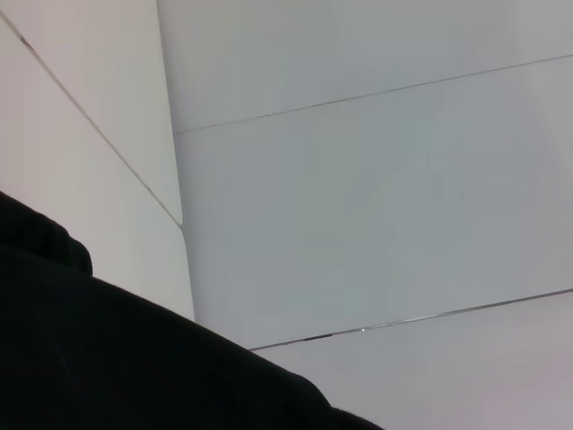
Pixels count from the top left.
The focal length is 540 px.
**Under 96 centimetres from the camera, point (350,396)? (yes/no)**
Yes.

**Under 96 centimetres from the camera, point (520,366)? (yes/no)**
Yes.

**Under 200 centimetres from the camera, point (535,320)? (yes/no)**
Yes.

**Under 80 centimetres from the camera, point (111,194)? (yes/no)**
Yes.

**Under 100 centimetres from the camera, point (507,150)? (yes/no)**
Yes.

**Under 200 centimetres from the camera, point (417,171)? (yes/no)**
Yes.

